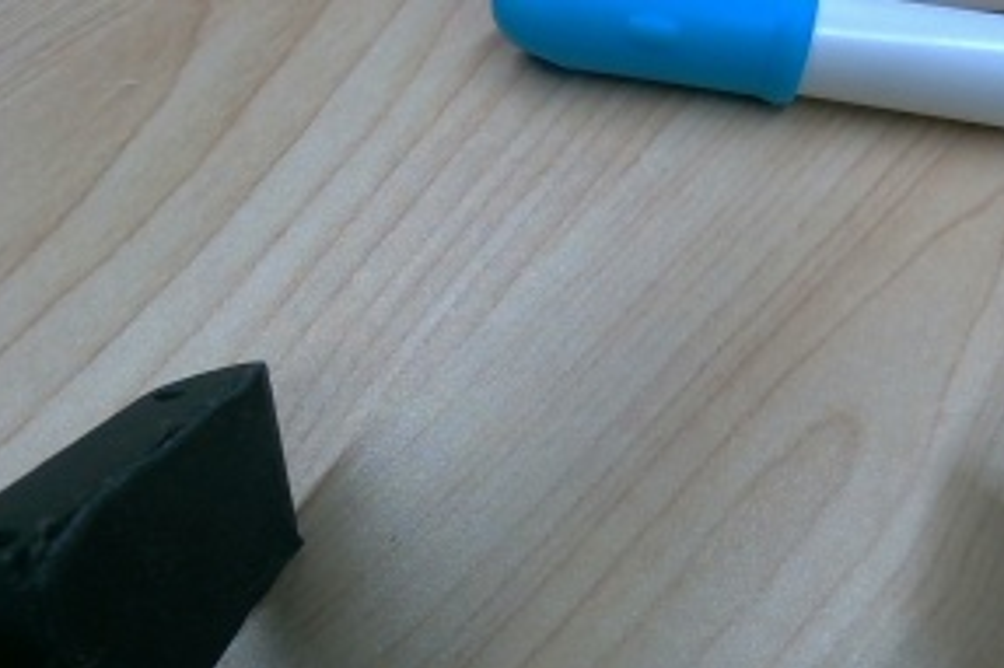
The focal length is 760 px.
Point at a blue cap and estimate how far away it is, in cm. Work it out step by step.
Position in the image: (722, 43)
Edge pixels: (526, 52), (809, 52)
Size in the image = 809 - 526 = 283 px
True size ≈ 4.3 cm
Depth = focal length × true size / size in the image = 760 × 4.3 / 283 = 11.5 cm
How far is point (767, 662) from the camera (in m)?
0.090
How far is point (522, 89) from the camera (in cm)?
12.1
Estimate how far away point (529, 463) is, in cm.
9.8
